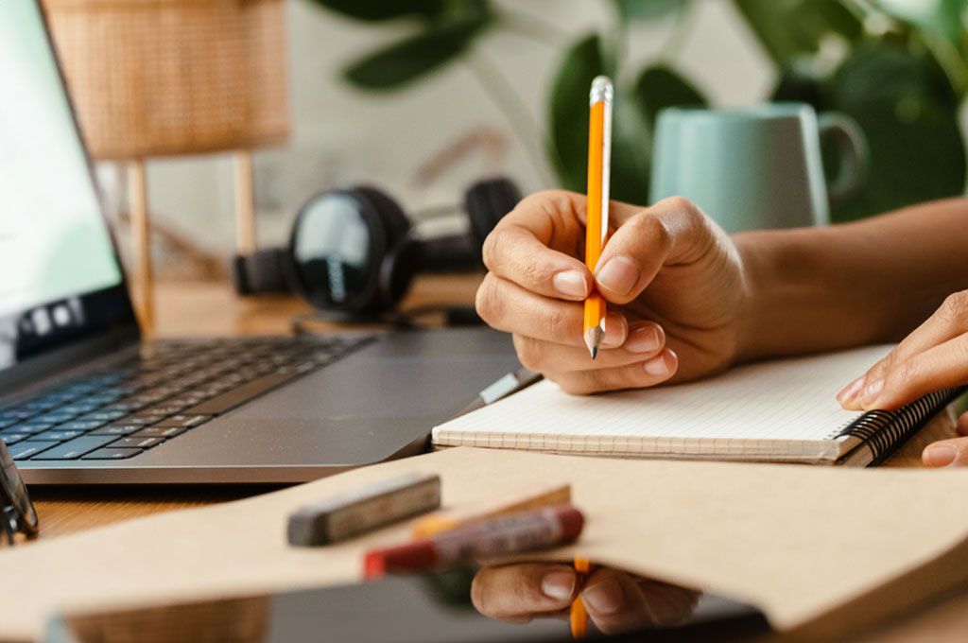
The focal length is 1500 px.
### How far does point (97, 282) lie from the point of view of this shot?
31.9 inches

### which is nearer, the light blue mug at pixel (756, 163) or the red crayon
The red crayon

### Which object, the yellow pencil at pixel (597, 201) or the headphones, has more distance to the camera?
The headphones

